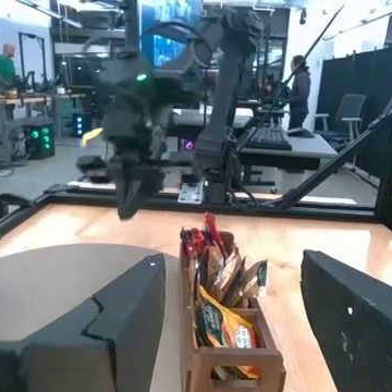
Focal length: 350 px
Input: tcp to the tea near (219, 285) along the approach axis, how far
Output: about 0.190 metres
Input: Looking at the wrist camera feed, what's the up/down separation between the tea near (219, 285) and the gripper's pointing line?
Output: down 0.135 metres
